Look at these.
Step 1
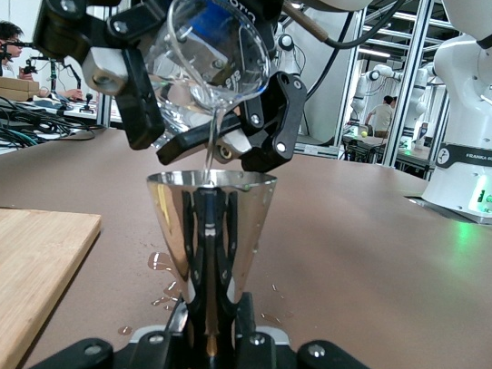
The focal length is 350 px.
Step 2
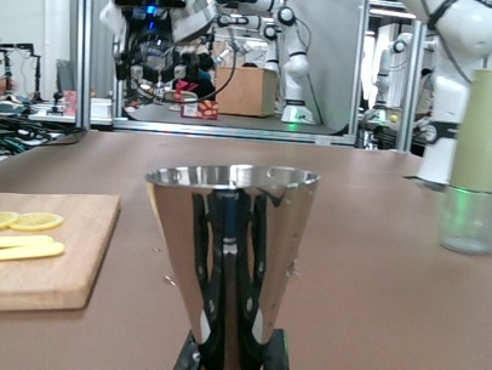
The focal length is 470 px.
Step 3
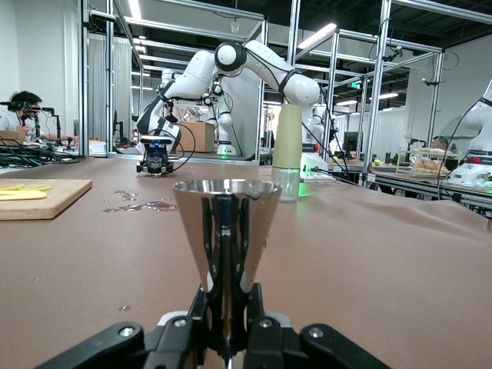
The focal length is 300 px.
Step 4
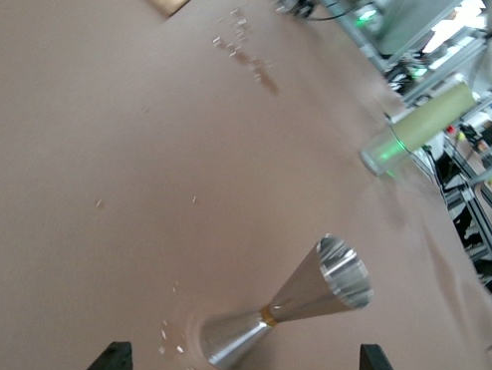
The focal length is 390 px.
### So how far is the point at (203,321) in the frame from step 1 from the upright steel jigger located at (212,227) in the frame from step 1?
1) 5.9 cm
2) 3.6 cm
2

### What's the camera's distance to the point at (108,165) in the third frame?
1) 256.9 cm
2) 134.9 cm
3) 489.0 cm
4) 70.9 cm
2

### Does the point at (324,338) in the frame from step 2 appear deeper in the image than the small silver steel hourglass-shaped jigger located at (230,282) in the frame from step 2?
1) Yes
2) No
1

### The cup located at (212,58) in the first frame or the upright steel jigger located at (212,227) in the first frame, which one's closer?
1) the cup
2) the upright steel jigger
2

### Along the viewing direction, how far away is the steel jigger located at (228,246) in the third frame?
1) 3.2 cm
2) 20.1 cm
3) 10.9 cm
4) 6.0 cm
3

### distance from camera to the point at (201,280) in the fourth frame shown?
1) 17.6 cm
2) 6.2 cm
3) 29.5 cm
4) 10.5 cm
3

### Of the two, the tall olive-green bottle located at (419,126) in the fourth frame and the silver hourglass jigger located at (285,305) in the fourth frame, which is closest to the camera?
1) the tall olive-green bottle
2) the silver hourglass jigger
2

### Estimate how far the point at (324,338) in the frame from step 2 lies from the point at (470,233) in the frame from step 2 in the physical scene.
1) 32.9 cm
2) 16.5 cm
1

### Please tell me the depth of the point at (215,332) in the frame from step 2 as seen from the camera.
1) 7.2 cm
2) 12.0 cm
2

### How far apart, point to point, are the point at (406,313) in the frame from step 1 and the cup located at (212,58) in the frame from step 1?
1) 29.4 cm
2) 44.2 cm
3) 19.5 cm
1

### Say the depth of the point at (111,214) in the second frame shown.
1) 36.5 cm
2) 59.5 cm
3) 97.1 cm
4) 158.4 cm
2

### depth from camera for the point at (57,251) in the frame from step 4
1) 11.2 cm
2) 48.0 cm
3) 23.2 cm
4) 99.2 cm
3

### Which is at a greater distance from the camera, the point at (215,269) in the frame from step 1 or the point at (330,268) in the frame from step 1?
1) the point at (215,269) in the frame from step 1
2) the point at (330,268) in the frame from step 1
2

